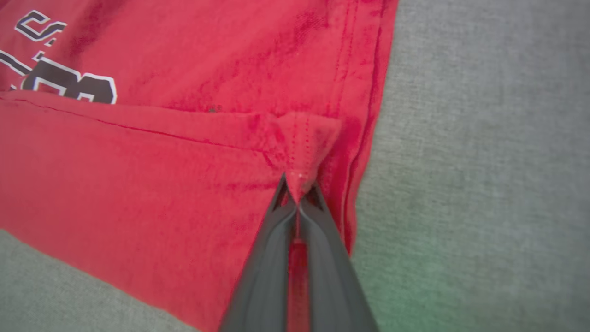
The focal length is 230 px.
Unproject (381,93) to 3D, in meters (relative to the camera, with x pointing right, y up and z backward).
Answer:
(0.041, 0.033, -0.105)

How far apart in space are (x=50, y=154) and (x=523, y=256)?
0.797 feet

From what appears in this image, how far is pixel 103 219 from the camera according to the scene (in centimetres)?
11.5

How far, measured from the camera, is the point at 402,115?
0.102m

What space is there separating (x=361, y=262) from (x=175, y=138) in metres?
0.106

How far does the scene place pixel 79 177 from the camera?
0.123 meters

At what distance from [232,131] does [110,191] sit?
0.074m

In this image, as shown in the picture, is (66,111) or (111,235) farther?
(66,111)

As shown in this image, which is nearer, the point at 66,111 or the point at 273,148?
the point at 273,148

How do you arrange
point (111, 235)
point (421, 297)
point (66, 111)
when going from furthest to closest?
point (66, 111)
point (111, 235)
point (421, 297)

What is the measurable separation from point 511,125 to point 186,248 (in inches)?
6.02

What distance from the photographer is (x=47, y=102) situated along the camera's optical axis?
0.442ft

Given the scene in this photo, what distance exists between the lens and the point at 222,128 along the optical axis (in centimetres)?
10.9

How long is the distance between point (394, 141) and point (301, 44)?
0.223ft

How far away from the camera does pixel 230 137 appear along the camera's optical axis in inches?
4.29

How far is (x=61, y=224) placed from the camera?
0.118m

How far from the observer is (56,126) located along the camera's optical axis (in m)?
0.133

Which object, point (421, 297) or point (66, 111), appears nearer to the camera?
point (421, 297)

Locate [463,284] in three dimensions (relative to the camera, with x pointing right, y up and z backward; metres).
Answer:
(0.065, -0.047, -0.085)

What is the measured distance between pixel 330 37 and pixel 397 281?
11.9cm

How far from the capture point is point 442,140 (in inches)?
3.81

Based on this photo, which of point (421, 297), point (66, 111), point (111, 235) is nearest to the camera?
point (421, 297)

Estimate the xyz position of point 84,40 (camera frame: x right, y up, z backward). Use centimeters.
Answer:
(-14.3, 8.4, -14.7)
